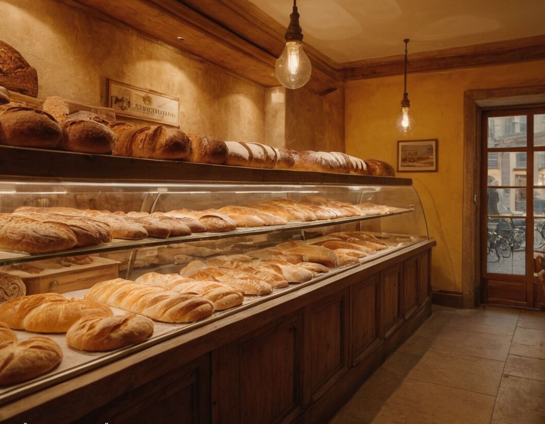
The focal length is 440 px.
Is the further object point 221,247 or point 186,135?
point 221,247

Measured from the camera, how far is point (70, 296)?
2.20 metres

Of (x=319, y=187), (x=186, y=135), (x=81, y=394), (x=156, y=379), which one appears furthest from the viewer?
(x=319, y=187)

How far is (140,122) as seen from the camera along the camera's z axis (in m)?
3.60

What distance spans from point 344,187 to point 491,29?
2.61 m

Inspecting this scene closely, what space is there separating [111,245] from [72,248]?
0.52ft

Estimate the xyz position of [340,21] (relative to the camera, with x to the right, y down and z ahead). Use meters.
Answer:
(0.73, -2.05, 4.66)

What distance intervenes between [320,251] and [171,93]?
1.94 meters

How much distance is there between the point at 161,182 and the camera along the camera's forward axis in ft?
6.68

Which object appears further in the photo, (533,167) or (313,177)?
(533,167)

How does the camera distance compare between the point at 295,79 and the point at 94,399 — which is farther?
the point at 295,79

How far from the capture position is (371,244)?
13.9ft

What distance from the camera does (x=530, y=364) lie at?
12.9 ft

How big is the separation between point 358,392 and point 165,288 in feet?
6.43

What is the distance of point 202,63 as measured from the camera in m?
4.23

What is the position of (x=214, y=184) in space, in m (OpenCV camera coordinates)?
(-0.33, -0.16, 2.47)

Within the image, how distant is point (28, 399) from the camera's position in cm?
130

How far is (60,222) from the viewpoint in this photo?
1711 mm

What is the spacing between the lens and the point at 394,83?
6.19 metres

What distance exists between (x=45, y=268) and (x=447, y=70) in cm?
550

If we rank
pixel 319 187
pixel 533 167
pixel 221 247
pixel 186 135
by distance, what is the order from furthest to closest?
1. pixel 533 167
2. pixel 319 187
3. pixel 221 247
4. pixel 186 135

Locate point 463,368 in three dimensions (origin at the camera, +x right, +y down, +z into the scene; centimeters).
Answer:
(169, 139, 386)

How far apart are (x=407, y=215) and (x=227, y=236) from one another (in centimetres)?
330
